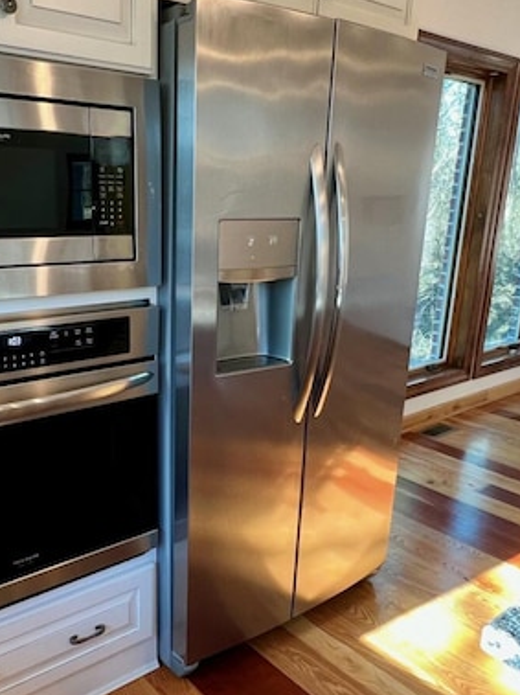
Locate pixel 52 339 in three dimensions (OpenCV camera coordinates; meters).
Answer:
(-0.47, -0.02, 1.39)

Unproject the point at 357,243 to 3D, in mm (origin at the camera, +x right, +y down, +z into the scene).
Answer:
(250, -274, 1816)

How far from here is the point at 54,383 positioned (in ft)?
4.65

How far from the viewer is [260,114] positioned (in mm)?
1522

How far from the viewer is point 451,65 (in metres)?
3.47

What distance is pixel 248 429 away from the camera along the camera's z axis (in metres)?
1.71

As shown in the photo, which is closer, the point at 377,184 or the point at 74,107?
the point at 74,107

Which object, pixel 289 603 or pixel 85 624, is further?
pixel 289 603

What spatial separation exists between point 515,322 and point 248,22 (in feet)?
12.7

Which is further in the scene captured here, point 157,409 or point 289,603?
point 289,603

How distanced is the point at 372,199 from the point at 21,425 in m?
1.10

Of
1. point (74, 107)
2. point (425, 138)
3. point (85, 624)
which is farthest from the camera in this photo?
point (425, 138)

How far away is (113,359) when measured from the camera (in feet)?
4.98

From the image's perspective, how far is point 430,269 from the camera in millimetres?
3870

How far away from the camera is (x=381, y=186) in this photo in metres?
1.84

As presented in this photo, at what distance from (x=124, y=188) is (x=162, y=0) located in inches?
17.9

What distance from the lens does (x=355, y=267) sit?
1832 millimetres

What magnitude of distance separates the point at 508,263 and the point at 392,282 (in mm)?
2875

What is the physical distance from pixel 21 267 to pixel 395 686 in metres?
1.57

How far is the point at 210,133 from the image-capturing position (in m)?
1.45

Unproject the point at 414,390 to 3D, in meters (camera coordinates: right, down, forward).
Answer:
(0.84, 0.26, 3.76)

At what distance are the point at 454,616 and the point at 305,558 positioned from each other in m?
0.63

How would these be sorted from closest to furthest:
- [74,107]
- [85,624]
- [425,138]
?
[74,107], [85,624], [425,138]
